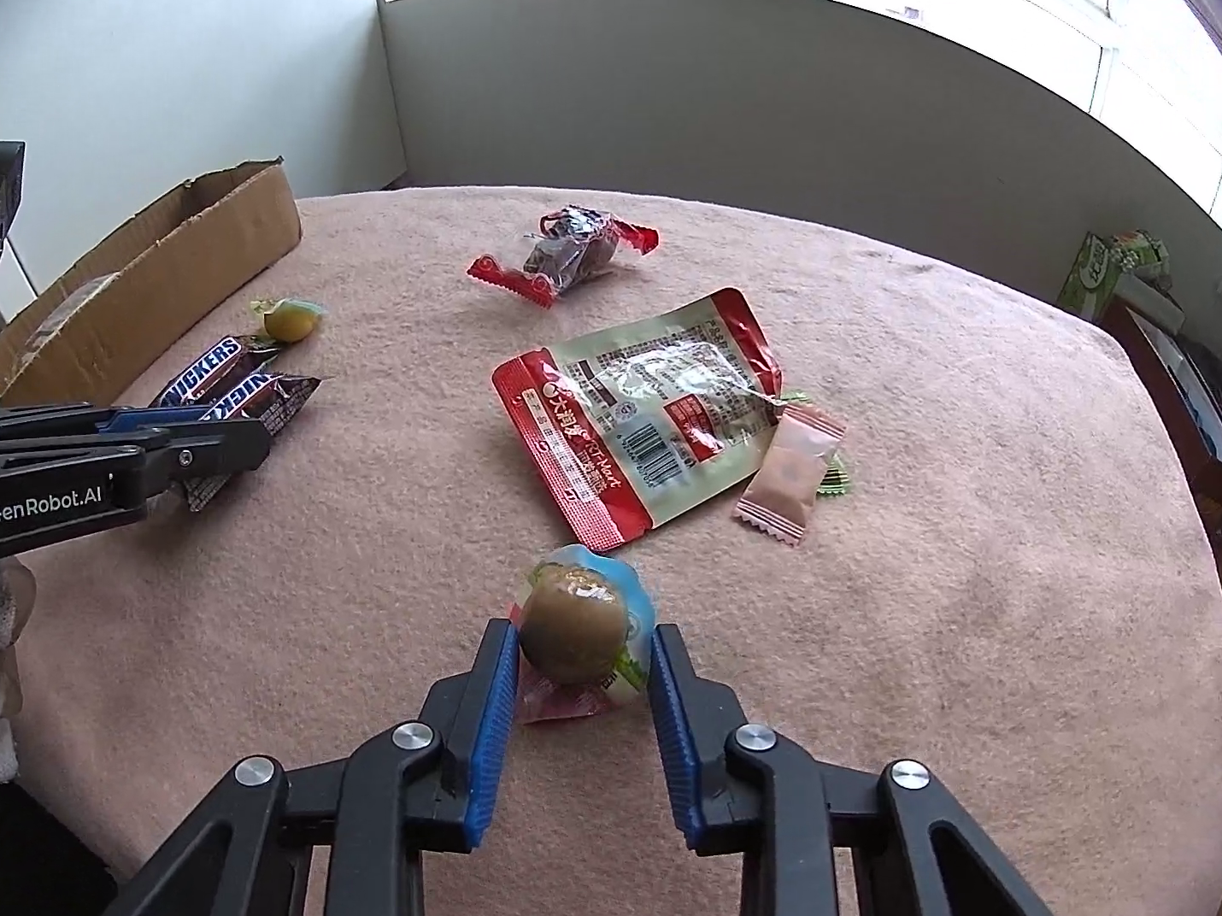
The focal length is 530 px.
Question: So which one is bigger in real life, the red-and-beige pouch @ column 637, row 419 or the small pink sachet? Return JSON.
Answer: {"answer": "red-and-beige pouch"}

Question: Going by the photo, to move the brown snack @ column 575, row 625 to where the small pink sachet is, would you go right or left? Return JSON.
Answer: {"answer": "right"}

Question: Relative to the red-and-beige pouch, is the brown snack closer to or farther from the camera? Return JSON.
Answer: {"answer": "closer"}

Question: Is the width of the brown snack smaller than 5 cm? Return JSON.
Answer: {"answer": true}

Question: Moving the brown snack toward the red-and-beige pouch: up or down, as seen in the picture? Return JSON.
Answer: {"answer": "up"}

